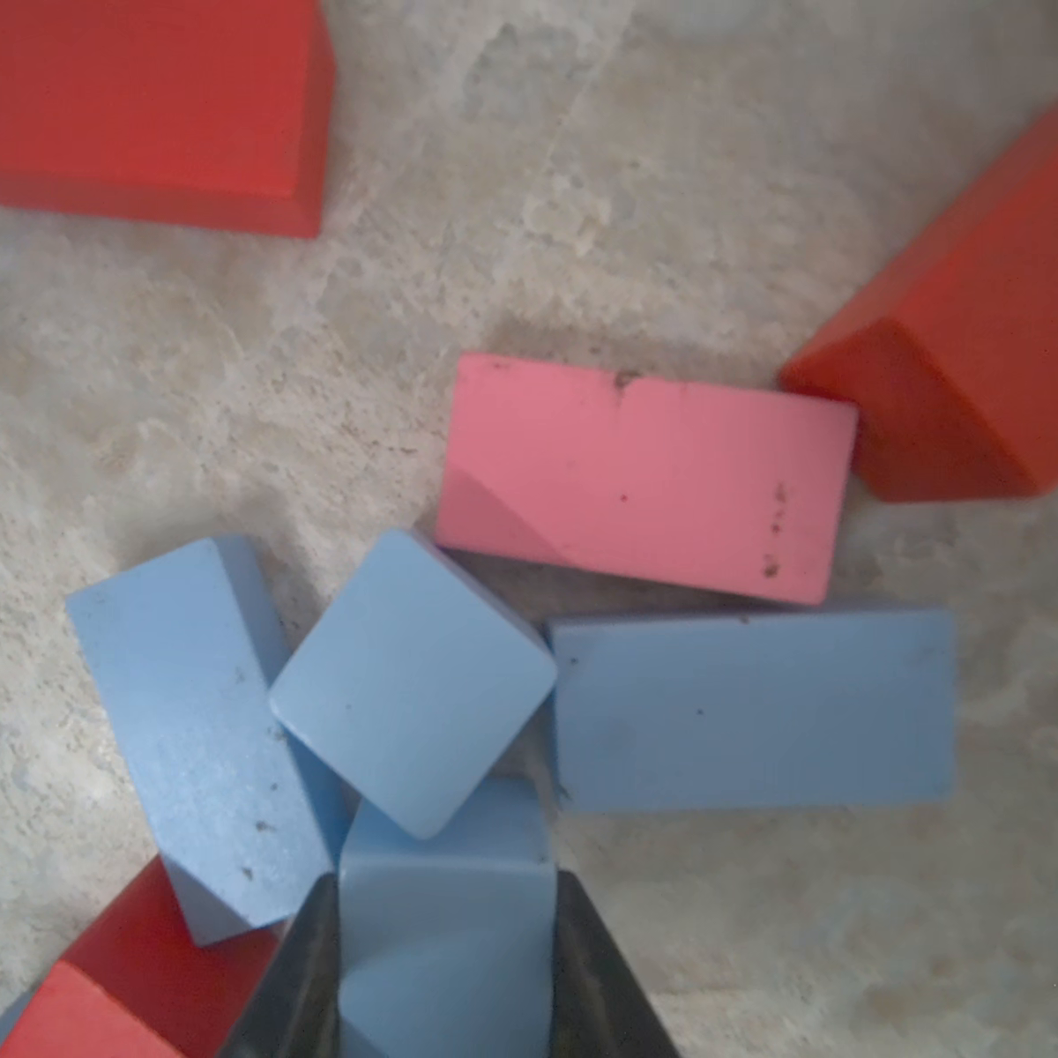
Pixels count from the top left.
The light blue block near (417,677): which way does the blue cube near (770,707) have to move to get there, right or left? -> Left
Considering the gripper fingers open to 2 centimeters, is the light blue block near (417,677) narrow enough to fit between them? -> No
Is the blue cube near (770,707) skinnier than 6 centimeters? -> Yes
